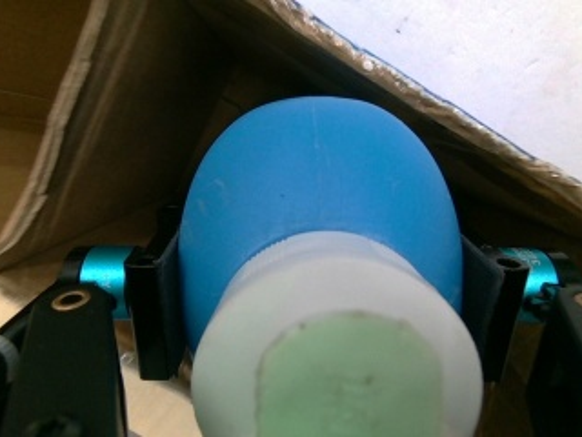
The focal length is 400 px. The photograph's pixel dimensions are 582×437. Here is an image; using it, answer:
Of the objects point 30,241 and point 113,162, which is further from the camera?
point 113,162

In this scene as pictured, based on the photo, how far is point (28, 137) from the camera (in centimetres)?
19.9

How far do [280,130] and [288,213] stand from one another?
20 millimetres

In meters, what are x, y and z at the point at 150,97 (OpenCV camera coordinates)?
(-0.053, -0.045, 0.145)

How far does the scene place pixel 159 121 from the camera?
6.56 inches

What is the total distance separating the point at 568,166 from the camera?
24.6 cm

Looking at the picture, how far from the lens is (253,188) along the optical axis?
0.082 metres

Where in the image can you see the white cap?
(333, 348)

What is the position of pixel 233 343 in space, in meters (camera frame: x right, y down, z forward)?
(-0.008, 0.018, 0.056)

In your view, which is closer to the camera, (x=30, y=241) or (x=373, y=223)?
(x=373, y=223)

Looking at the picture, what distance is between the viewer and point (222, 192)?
0.278ft

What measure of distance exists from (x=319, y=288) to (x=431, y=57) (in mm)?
223

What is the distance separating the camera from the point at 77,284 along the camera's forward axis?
0.074m

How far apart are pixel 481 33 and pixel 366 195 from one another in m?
0.206

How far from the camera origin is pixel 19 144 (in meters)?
0.185

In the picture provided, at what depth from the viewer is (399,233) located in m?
0.080

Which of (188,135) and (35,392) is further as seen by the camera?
(188,135)

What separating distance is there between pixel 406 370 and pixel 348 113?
0.055 m
